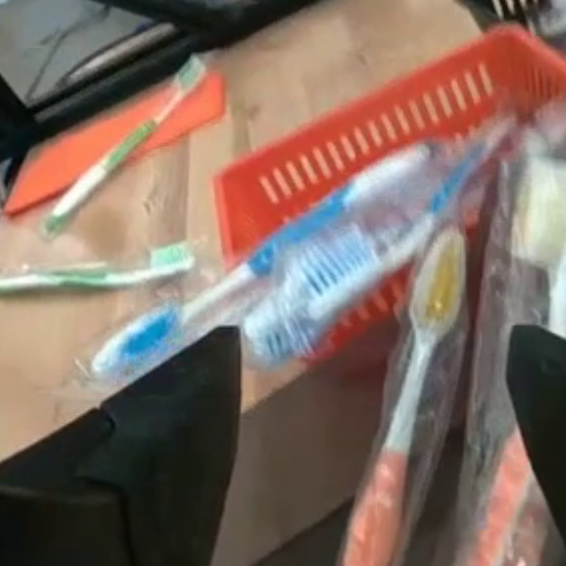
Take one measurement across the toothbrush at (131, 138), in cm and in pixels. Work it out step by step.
Real size ≈ 18.5 cm
Endpoints: (43, 234), (203, 62)
Size in pixels = √((203 - 43)² + (234 - 62)²) = 235 px
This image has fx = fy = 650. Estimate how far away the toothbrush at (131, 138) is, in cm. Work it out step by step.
Distance = focal length · real size / size in pixels = 650 · 18.5 / 235 = 51.2 cm
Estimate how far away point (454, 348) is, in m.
0.177
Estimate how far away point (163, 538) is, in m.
0.068
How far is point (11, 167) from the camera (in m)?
0.607
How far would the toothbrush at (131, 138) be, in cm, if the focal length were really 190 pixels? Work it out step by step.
Distance = focal length · real size / size in pixels = 190 · 18.5 / 235 = 15.0 cm
